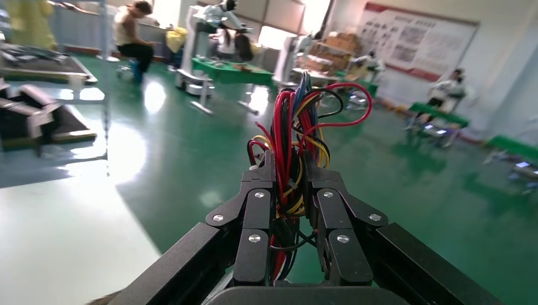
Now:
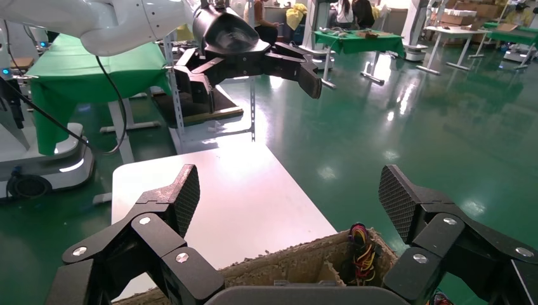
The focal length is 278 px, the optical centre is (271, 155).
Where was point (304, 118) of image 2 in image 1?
[177, 144]
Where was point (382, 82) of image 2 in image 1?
[257, 113]
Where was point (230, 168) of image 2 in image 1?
[51, 207]
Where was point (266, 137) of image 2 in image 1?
[131, 164]
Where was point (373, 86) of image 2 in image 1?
[249, 116]
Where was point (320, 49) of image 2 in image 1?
[199, 75]
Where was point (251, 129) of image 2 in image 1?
[105, 157]
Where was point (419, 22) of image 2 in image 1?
[289, 63]
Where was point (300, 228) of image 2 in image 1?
[127, 274]
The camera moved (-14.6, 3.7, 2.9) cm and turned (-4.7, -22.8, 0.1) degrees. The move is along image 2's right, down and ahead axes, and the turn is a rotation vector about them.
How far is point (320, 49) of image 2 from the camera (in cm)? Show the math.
In image 1: (199, 75)
Lens distortion: small
With the camera's turn undone = (199, 75) rotated by (4.7, 22.8, -0.1) degrees = (311, 52)
Shift in x = 311 - 320 = -9 px, too small to triangulate
Depth ≈ 459.4 cm
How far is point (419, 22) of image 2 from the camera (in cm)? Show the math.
In image 1: (289, 63)
Lens distortion: small
With the camera's turn undone = (289, 63) rotated by (4.7, 22.8, -0.1) degrees = (412, 24)
Shift in x = 412 - 419 = -7 px, too small to triangulate
Depth ≈ 553.8 cm
